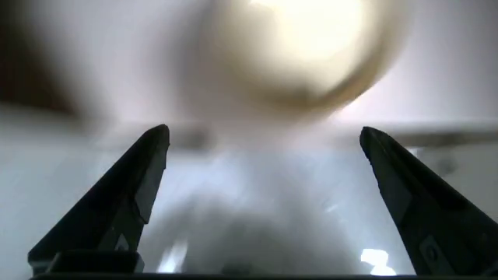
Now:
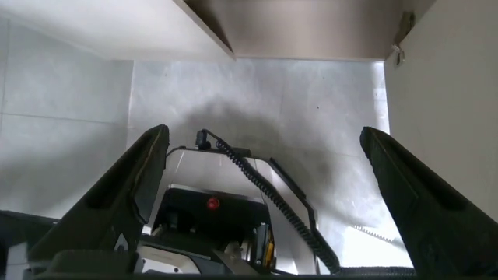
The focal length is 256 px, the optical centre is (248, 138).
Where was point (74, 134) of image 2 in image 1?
[16, 267]
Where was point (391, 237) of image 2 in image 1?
out of view
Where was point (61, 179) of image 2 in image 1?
out of view
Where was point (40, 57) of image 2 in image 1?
out of view
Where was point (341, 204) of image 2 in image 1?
out of view
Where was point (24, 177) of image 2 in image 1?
out of view
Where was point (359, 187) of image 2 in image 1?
out of view
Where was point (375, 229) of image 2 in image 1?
out of view
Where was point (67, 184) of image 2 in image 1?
out of view
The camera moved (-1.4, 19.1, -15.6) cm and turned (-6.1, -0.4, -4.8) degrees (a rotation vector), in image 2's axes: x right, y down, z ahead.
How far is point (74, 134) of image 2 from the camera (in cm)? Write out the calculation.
In image 1: (16, 267)
Lens distortion: small
With the camera's turn undone = (16, 267) rotated by (6.1, 0.4, 4.8) degrees = (20, 215)
Shift in y = 215 - 134 = 81 px
Pixels from centre = 215 - 138 = 77 px
Depth = (focal length · move down - pixels from centre · move ahead) / shift = (256 · 19.1 - 77 · (-15.6)) / 81 = (4889.6 - (-1201.2)) / 81 = 6090.8 / 81 = 75.2 cm
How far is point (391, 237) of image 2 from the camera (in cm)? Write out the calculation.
In image 1: out of view, so can't triangulate
Depth by eye ≈ 72.2 cm
